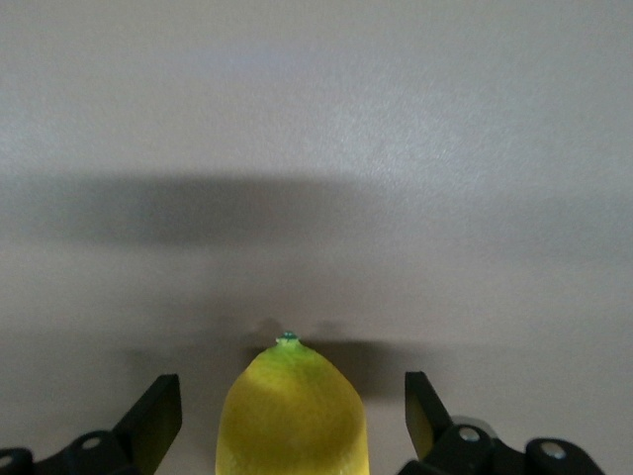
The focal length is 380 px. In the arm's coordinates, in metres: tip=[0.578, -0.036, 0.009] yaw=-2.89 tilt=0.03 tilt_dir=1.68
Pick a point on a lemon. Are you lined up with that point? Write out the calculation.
Lemon: pixel (291, 420)
Where the gripper would land: (293, 378)
Gap right in the image ≈ 0.001 m
Gap up in the image ≈ 0.003 m
Image right, in the arm's axes = (cos(yaw), sin(yaw)) = (cos(-2.89), sin(-2.89)) = (-0.969, -0.249)
Image up, in the arm's axes = (-sin(yaw), cos(yaw)) = (0.249, -0.969)
Move = gap right × image right + gap up × image up = 0.001 × (-0.969, -0.249) + 0.003 × (0.249, -0.969) = (0.000, -0.003) m
Target = tip + move = (0.578, -0.036) + (0.000, -0.003) = (0.578, -0.039) m
Distance to move = √(0.000² + (-0.003)²) = 0.003 m
Lined up (within 0.02 m)? 0.003 < 0.02, so yes
